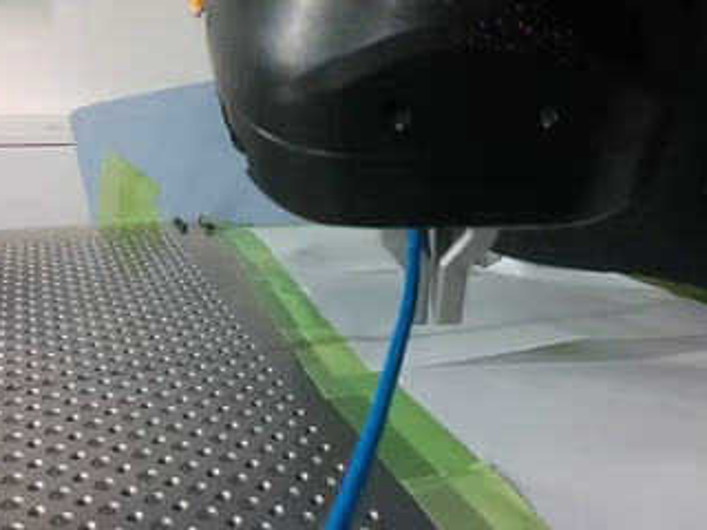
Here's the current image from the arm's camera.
[INFO] range to the spot at pixel (x=579, y=270) (centimetres): 76.4
[INFO] which nearer the spot at pixel (x=239, y=248) or the spot at pixel (x=58, y=475): spot at pixel (x=58, y=475)
[INFO] the spot at pixel (x=341, y=250) vs the spot at pixel (x=635, y=301) farther: spot at pixel (x=341, y=250)
[INFO] distance from camera to the spot at pixel (x=250, y=206) (centimetres): 104.0
[INFO] the spot at pixel (x=389, y=277) distance to camera (centimetres): 67.7
